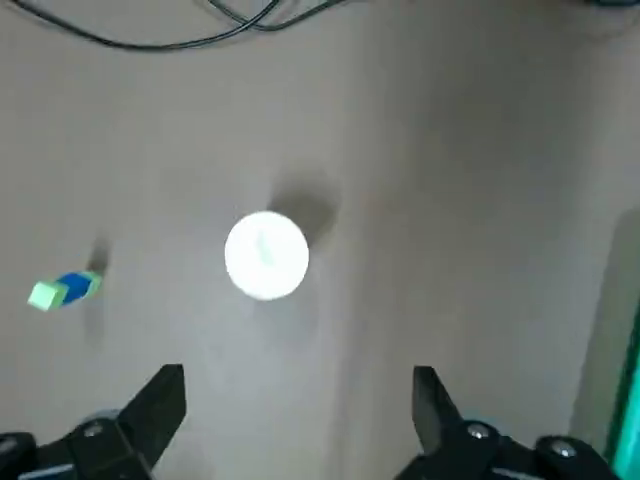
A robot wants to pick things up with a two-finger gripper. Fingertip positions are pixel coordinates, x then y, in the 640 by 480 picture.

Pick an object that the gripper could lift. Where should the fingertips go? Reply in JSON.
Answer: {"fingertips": [[247, 211], [296, 293]]}

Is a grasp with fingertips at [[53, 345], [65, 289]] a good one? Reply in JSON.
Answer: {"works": false, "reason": "finger_hits_object"}

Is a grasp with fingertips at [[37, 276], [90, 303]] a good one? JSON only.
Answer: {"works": true}

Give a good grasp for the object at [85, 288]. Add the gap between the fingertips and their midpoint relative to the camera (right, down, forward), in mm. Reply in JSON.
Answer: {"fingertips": [[52, 262], [75, 318]], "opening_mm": 62, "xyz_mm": [-267, 47, 398]}

